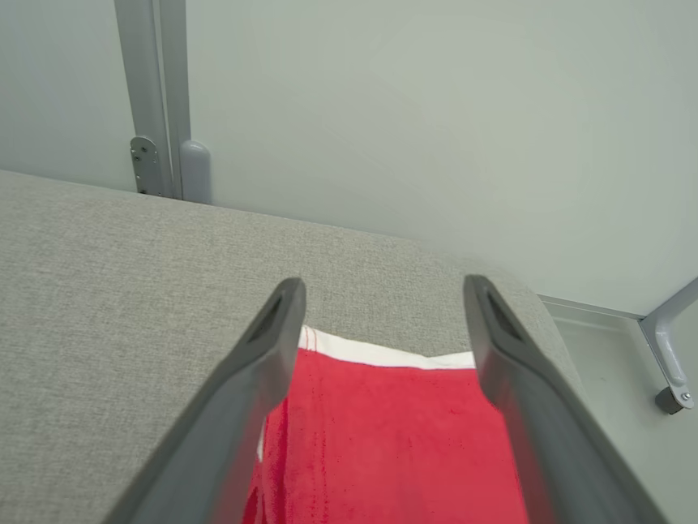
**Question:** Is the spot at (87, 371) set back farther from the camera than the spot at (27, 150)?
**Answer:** Nope

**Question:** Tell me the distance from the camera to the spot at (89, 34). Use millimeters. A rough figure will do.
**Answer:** 471 mm

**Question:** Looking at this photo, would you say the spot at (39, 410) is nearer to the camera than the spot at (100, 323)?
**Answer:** Yep

